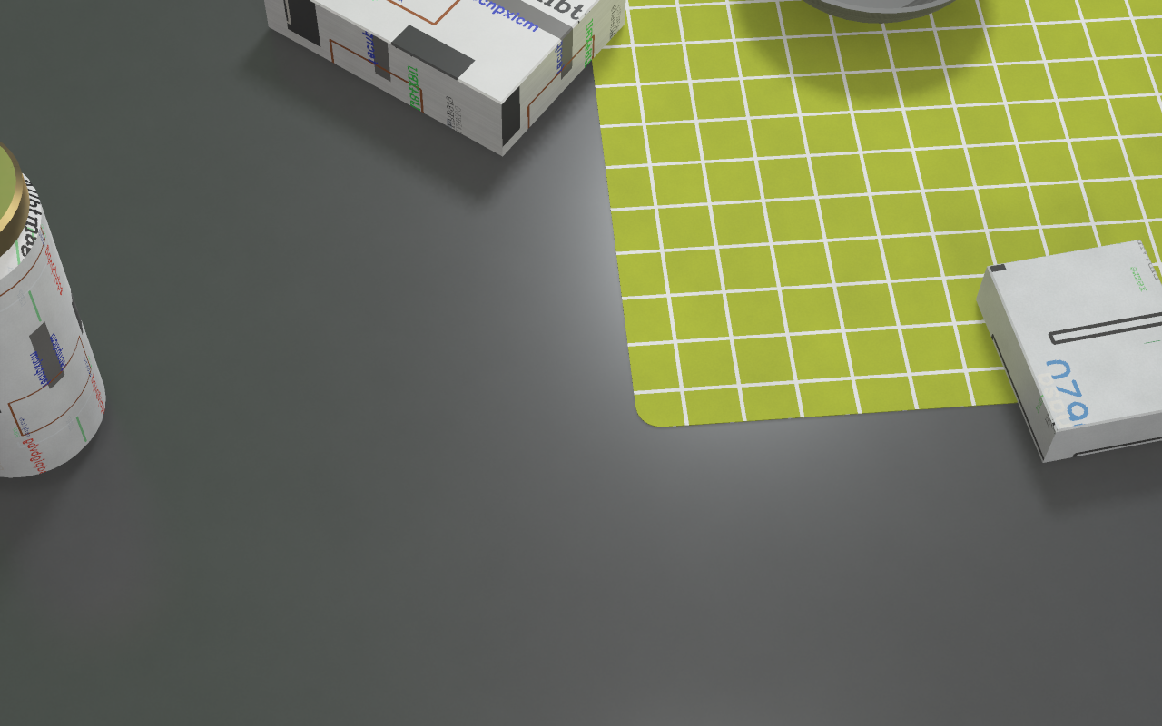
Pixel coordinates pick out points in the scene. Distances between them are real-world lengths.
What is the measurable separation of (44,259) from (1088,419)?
41.6cm

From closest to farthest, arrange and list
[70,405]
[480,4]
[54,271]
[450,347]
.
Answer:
[54,271]
[70,405]
[450,347]
[480,4]

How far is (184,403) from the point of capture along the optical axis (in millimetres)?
814

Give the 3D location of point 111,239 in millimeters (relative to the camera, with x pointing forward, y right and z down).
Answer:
(861, -209, -55)

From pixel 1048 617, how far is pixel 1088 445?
7.9 cm

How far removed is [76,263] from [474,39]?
204mm

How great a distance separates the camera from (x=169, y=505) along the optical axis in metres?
0.787

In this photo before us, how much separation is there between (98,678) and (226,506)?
0.087 meters

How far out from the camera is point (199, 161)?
0.886m

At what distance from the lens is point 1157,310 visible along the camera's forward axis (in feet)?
2.682

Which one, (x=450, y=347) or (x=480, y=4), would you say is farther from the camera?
(x=480, y=4)

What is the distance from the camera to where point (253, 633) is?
75.7 centimetres

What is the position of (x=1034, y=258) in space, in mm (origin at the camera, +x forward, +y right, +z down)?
(832, 196, -45)

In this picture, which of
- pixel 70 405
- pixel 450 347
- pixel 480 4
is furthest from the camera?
pixel 480 4

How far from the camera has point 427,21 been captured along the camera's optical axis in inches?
34.82

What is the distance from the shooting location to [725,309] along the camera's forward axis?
846 millimetres

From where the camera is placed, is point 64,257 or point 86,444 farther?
point 64,257

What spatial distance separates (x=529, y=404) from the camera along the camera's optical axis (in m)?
0.817

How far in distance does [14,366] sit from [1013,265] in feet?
1.359

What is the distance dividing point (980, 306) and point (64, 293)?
0.388 metres

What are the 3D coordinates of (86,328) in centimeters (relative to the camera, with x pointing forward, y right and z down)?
(83.4, -21.4, -1.5)

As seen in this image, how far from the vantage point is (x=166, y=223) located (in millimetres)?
866

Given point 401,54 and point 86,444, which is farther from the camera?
point 401,54
